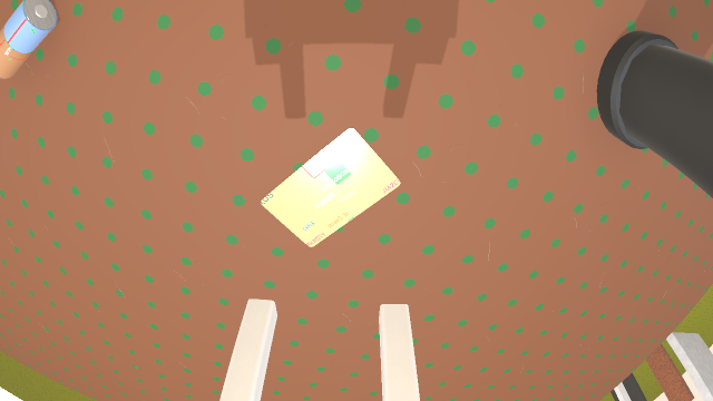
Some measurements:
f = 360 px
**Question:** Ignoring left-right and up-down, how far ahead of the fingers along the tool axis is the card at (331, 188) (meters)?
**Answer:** 0.117 meters along the approach axis.

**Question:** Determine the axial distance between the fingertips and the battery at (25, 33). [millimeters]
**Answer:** 83 millimeters or so.

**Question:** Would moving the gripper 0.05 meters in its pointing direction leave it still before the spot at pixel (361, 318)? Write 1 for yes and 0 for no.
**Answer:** 1

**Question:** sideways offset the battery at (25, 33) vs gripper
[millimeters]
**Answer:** 206 millimeters to the left, approximately.

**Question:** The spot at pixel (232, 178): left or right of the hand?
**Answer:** My answer: left.

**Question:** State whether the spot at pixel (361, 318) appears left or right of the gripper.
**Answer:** Right, as far as I can tell.

